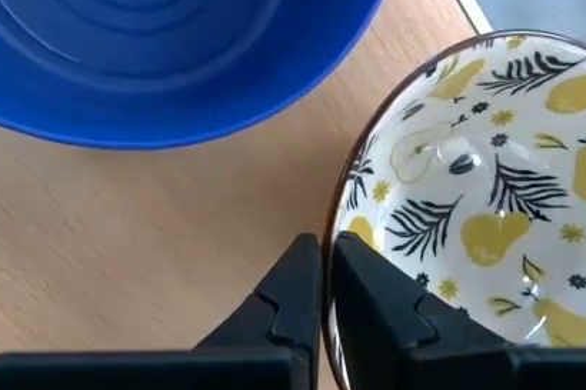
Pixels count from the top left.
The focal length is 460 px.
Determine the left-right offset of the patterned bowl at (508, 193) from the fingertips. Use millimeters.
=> 61 mm to the right.
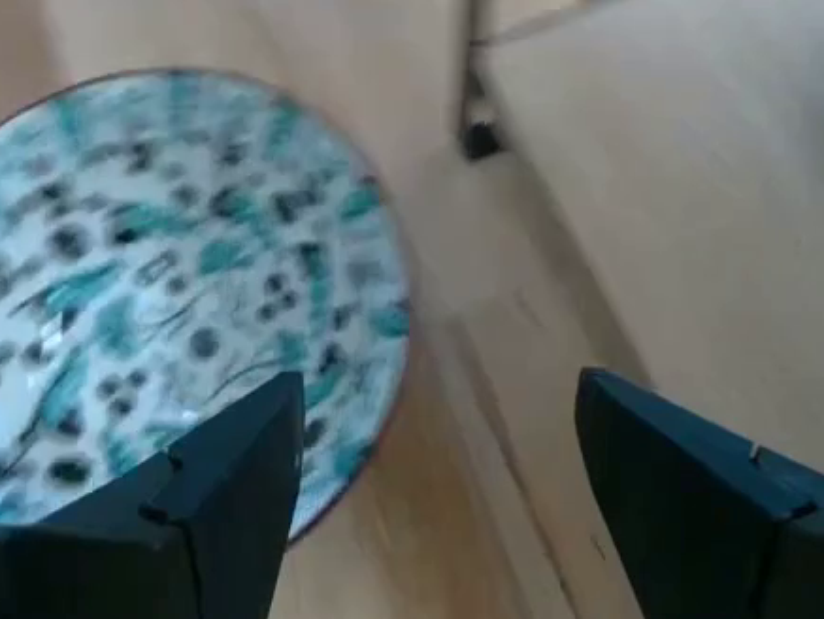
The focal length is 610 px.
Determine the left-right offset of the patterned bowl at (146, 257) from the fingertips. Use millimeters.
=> 83 mm to the left.
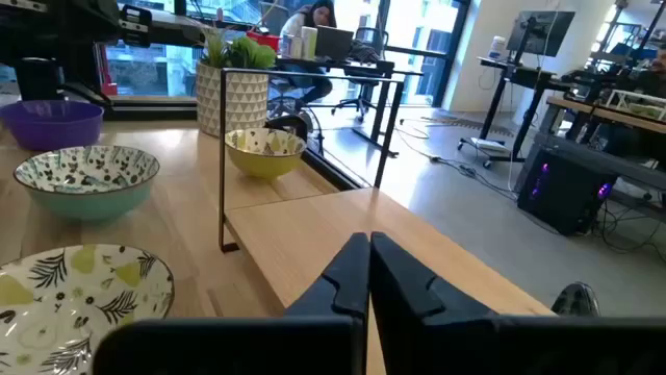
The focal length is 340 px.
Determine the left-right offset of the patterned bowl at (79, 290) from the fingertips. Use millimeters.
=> 203 mm to the left.
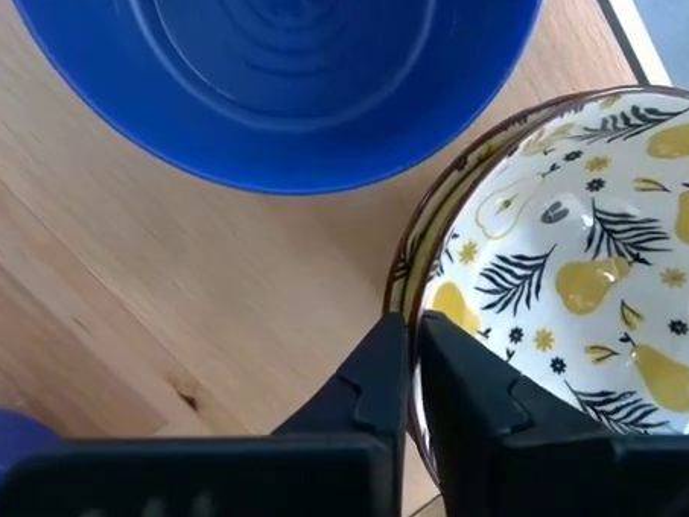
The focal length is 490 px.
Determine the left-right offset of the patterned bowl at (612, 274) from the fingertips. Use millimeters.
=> 67 mm to the right.
